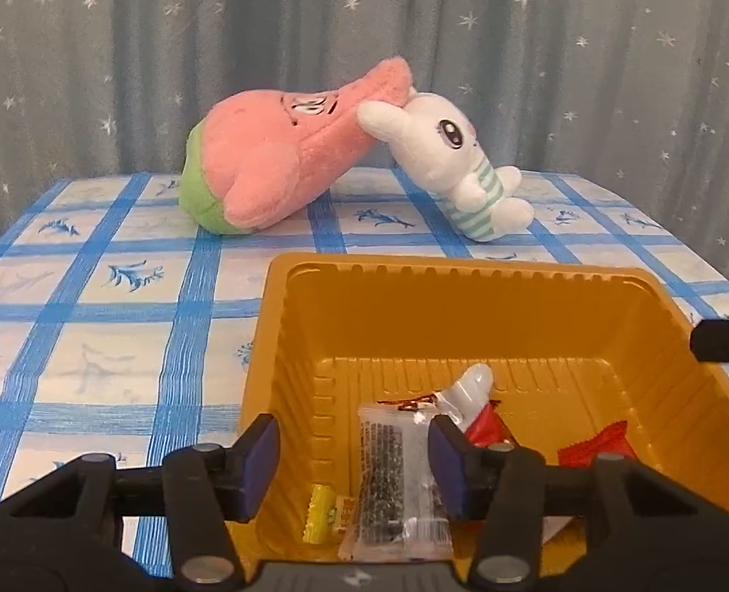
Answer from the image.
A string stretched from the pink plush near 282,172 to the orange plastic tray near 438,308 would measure 18.0 cm.
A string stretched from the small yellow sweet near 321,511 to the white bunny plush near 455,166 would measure 31.8 cm.
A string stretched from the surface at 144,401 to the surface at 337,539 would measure 15.0 cm.
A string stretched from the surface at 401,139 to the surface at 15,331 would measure 35.9 cm.
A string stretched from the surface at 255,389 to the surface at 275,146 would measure 26.3 cm.
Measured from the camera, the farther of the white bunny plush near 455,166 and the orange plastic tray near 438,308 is the white bunny plush.
